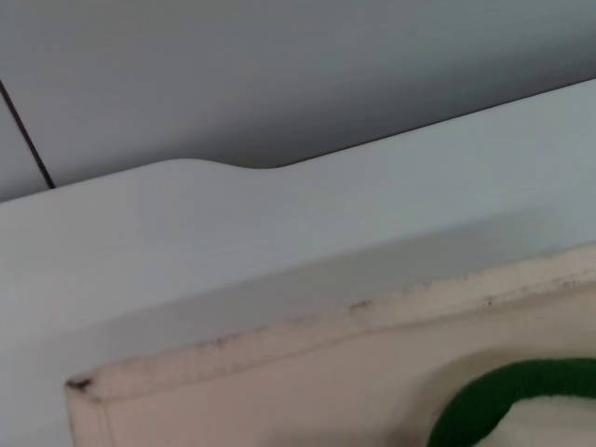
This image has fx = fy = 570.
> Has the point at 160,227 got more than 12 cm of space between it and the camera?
Yes.
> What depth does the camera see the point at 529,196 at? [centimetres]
30.4 cm, roughly.
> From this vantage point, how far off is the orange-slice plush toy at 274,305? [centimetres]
I'd need a view that shows the orange-slice plush toy, and this one doesn't.
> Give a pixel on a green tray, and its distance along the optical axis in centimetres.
I can't answer that: there isn't a green tray in the photo.
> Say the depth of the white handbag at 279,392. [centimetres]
That's 20.8 cm.
